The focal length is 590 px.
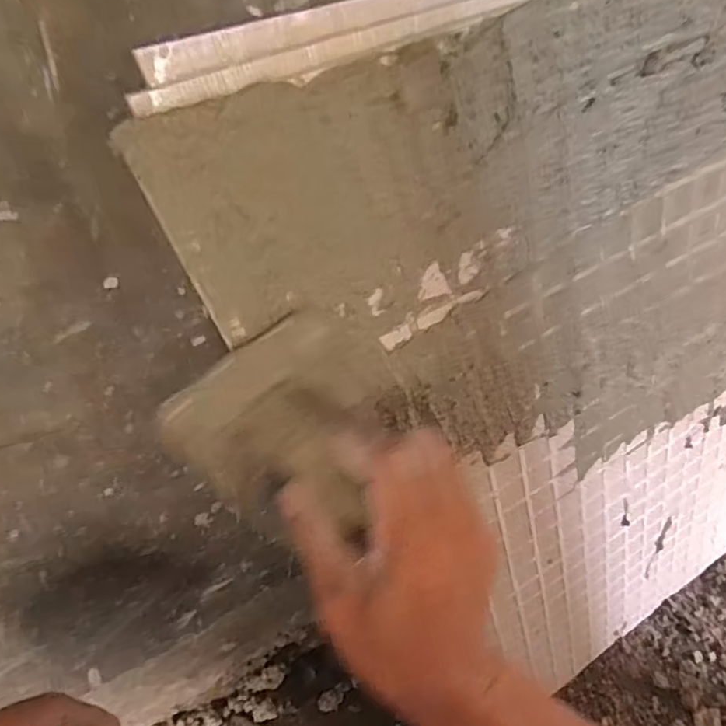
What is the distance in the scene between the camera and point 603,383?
14.63 inches

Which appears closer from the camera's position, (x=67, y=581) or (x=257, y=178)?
(x=257, y=178)

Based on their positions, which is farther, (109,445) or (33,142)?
(109,445)

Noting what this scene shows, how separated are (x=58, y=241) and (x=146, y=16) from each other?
0.275 ft

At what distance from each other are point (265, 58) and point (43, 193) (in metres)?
0.09

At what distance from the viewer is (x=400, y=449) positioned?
24.5 cm

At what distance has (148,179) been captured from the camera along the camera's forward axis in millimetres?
222

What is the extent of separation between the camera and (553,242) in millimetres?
304

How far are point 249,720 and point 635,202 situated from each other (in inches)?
22.49

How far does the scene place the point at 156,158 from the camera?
220 mm

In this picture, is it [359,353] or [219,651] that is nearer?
[359,353]

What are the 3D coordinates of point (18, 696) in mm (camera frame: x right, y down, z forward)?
(-215, 218, 399)

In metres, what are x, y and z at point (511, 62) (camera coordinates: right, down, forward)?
(0.065, -0.121, 0.256)

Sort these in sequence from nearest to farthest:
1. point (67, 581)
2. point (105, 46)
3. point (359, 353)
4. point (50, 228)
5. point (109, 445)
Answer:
point (105, 46) < point (50, 228) < point (359, 353) < point (109, 445) < point (67, 581)

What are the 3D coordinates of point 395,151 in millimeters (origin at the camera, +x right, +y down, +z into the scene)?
(17, -81, 250)

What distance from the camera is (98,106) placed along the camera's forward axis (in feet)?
0.77

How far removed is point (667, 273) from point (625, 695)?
460mm

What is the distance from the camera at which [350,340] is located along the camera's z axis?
275 millimetres

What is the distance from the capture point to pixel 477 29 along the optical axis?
0.25 metres

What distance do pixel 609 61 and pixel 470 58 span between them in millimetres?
77

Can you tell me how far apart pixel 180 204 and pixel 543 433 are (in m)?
0.25

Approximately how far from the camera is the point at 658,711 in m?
0.52

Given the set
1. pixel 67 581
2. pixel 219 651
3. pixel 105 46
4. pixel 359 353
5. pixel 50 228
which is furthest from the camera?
pixel 219 651
